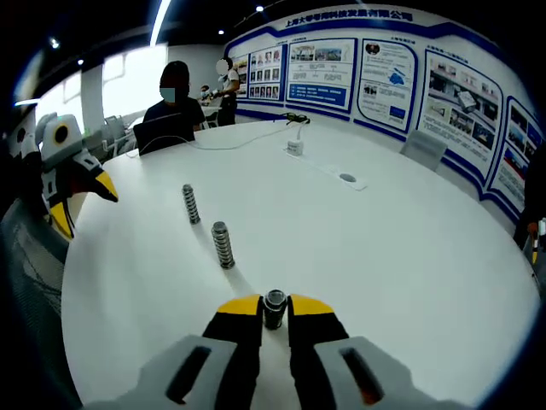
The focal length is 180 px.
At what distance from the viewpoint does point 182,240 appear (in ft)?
0.69

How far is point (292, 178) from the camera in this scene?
0.36 metres

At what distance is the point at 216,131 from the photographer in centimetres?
69.3

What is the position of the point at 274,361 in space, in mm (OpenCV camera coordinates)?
(-1, 122, 108)

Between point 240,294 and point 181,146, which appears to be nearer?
point 240,294

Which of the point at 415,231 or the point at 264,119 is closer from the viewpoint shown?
the point at 415,231

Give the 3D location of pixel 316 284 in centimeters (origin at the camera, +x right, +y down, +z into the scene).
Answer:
(4.3, 7.6, 17.3)

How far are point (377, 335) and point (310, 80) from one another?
274.5cm

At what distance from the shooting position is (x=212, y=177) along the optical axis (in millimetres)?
349

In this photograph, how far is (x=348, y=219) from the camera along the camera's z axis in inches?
10.28

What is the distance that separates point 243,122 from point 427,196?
398.5 centimetres

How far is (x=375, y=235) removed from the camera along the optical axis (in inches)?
9.29

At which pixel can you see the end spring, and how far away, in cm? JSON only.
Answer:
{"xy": [275, 301], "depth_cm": 10.3}

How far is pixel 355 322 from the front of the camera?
5.35 inches

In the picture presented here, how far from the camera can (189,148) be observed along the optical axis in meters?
0.52

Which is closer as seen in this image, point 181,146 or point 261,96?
point 181,146

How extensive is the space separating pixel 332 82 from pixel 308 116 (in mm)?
665

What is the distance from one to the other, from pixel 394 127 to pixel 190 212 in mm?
2091
